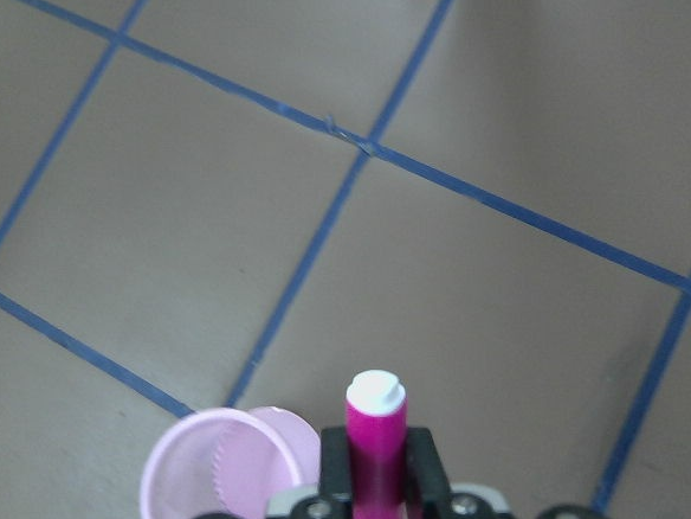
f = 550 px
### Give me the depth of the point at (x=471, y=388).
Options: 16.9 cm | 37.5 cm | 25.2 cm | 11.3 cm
37.5 cm

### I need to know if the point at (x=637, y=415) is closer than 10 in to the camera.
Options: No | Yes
No

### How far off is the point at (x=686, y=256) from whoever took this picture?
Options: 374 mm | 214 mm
374 mm

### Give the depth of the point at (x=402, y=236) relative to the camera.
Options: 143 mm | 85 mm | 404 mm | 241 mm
404 mm

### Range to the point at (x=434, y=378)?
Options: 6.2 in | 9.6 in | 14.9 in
14.9 in

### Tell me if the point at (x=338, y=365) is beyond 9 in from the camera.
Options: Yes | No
Yes

